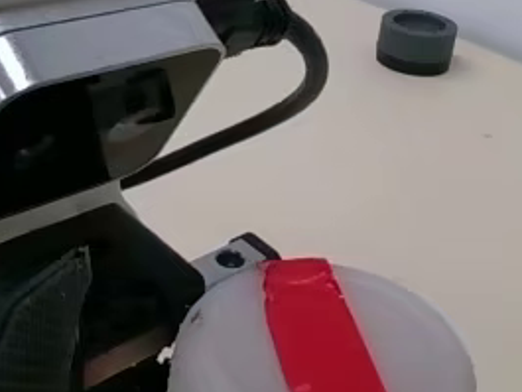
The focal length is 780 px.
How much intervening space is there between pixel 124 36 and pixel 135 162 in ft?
0.134

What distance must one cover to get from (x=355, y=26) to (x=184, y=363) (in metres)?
0.672

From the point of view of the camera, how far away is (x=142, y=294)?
0.153 m

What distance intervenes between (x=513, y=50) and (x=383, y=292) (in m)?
0.673

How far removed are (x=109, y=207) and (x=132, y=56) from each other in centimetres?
6.4

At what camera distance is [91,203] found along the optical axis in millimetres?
168

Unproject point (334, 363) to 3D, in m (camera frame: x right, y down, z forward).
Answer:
(0.009, 0.022, 0.101)

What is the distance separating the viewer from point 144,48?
0.117m

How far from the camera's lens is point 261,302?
0.114 metres

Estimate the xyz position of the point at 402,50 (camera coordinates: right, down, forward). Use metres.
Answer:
(0.118, -0.121, 0.650)

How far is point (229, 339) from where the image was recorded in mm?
106

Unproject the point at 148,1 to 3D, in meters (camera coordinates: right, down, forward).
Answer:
(-0.018, -0.031, 0.122)

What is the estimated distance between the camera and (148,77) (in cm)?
12.1

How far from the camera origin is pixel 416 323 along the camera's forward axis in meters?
0.110

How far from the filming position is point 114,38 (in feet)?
0.377

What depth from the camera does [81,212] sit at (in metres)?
0.167
